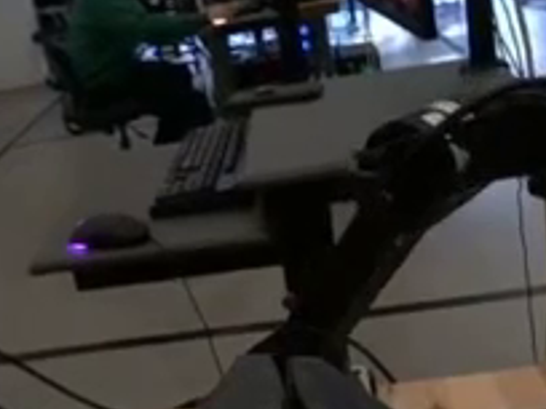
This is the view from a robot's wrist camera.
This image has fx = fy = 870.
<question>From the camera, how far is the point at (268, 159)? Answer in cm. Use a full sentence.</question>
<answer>The point at (268, 159) is at a depth of 131.0 cm.</answer>
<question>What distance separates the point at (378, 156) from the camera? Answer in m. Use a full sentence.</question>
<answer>The distance from the camera to the point at (378, 156) is 0.500 m.</answer>
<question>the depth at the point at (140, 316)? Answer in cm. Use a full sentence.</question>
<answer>The depth of the point at (140, 316) is 320.1 cm.</answer>
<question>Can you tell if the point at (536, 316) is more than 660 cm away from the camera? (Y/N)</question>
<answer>N</answer>
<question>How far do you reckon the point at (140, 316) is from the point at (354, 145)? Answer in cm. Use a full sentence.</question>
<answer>The distance from the point at (140, 316) to the point at (354, 145) is 206.9 cm.</answer>
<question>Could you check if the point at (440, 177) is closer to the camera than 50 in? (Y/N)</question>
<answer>Y</answer>
